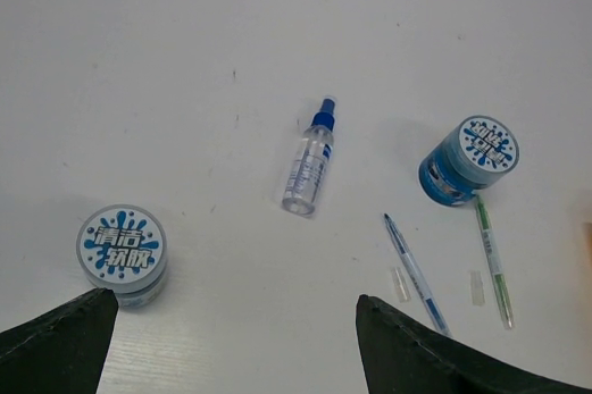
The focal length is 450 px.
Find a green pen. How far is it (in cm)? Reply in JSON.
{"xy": [484, 223], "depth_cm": 45.9}
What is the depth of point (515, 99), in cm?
53.0
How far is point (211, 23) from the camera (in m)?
0.490
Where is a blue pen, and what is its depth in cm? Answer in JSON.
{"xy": [416, 276], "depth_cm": 42.6}
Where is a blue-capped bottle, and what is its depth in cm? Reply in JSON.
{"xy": [313, 158], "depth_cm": 41.8}
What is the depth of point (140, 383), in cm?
35.7
